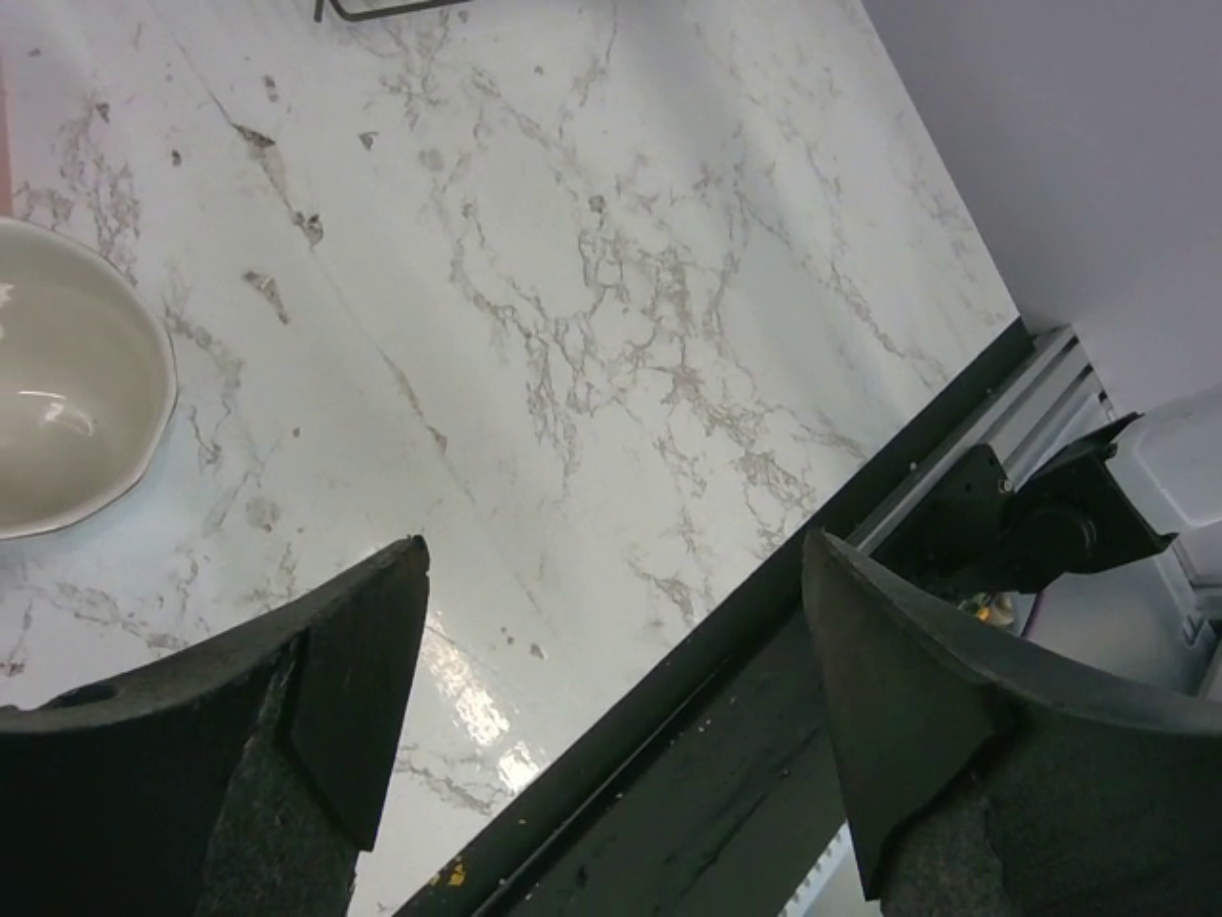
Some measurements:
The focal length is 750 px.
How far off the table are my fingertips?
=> ~20.8 centimeters
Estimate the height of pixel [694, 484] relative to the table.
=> ~0.0 centimeters
